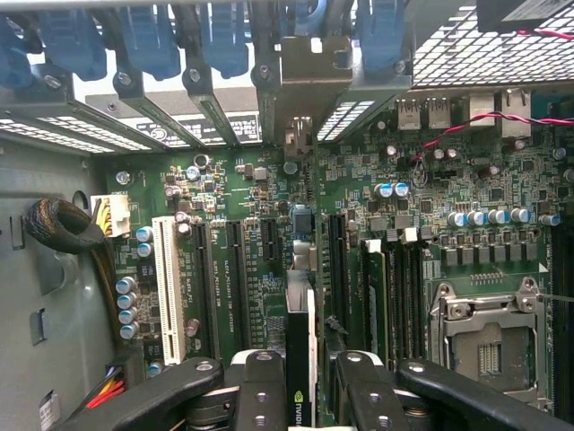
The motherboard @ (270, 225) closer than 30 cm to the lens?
Yes
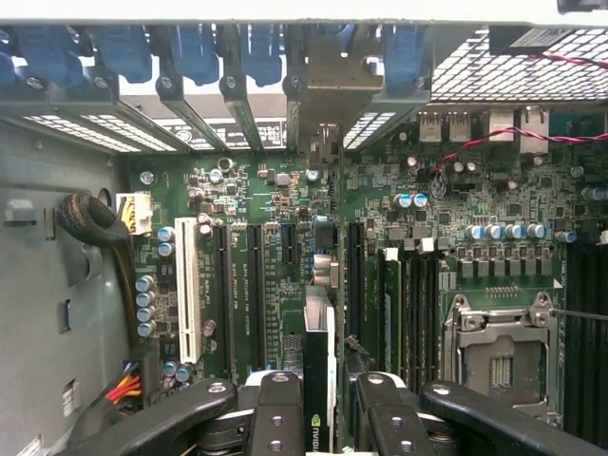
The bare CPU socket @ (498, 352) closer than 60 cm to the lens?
Yes
